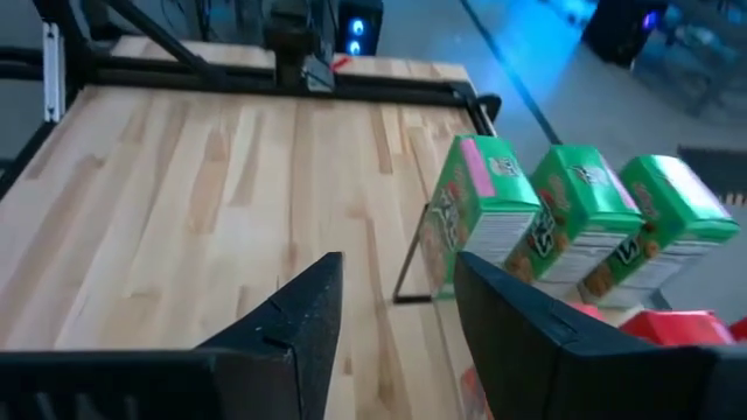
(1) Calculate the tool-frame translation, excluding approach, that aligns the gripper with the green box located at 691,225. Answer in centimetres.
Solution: right 20.1 centimetres, down 4.3 centimetres
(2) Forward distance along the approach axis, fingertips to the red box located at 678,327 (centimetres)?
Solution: 6.5 centimetres
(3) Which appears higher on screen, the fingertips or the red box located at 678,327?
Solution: the fingertips
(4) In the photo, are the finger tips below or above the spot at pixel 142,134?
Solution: below
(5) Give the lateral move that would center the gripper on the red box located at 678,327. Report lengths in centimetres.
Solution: right 14.7 centimetres
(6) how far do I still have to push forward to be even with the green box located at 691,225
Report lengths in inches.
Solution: 5.4 inches
